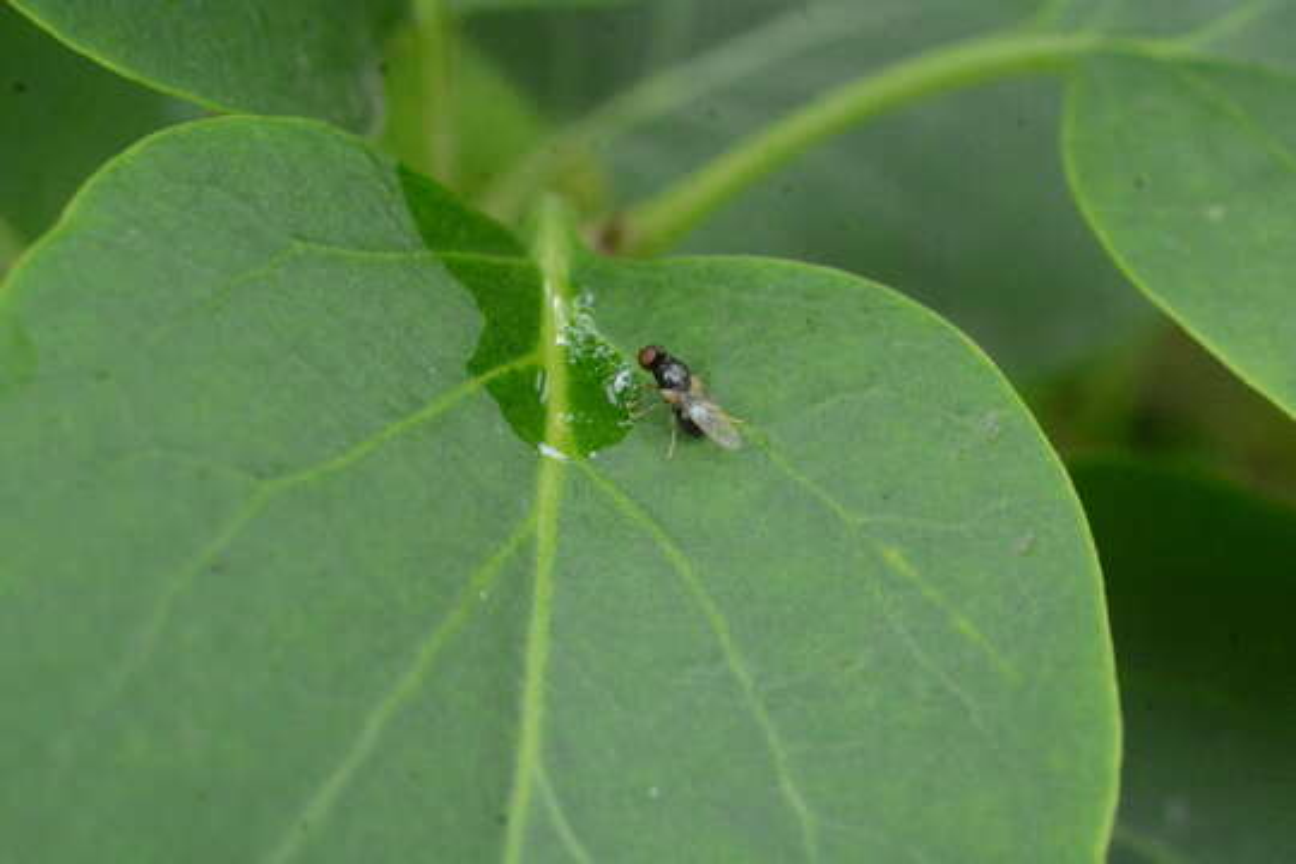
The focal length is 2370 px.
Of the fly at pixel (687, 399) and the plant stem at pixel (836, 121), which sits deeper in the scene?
the plant stem

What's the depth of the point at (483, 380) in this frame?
about 9.1 centimetres

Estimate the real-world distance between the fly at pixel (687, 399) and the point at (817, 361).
about 0.6 centimetres

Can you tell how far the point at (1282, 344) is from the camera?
about 9.5 centimetres

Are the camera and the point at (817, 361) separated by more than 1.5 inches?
yes

